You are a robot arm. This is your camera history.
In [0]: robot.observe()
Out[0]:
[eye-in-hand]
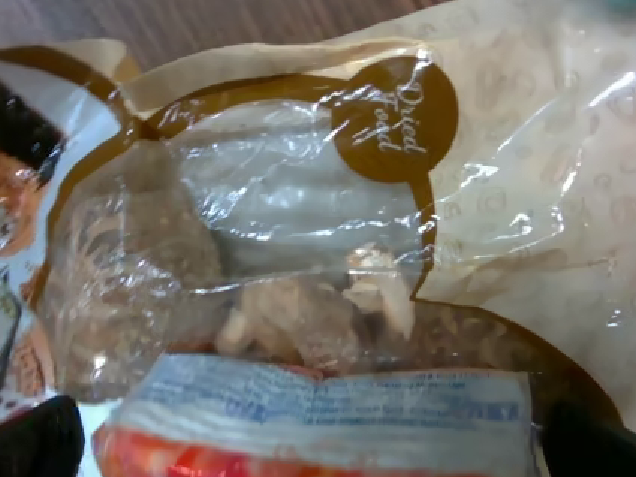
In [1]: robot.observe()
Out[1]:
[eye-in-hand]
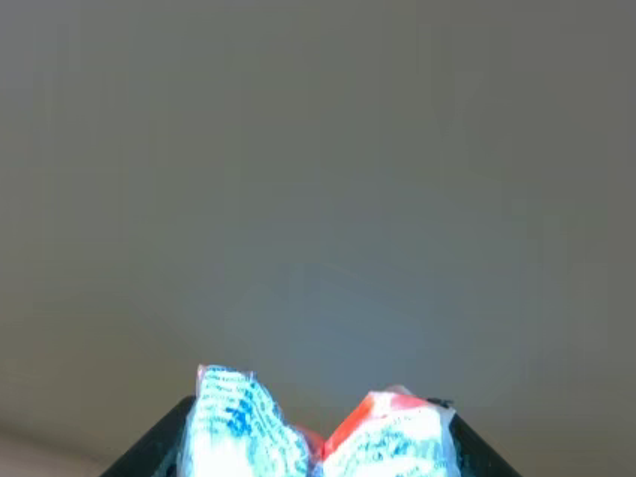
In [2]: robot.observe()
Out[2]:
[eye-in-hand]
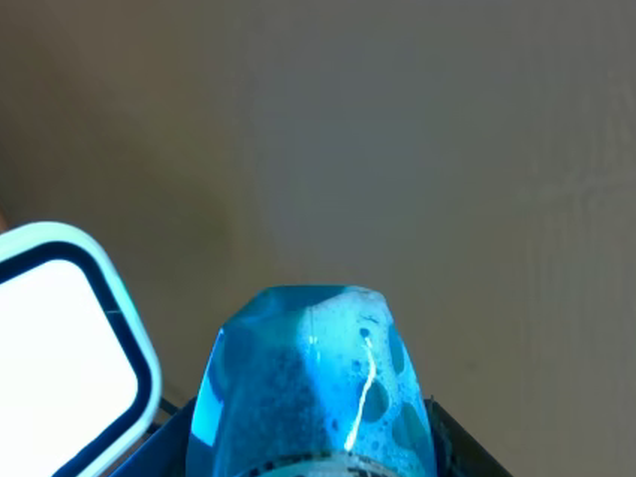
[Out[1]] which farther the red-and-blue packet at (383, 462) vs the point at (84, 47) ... the point at (84, 47)
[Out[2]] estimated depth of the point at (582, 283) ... 217 mm
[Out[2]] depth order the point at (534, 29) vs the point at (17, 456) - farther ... the point at (534, 29)
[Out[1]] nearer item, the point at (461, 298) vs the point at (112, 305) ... the point at (461, 298)
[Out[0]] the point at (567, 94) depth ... 100 mm
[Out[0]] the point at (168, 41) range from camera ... 119 mm
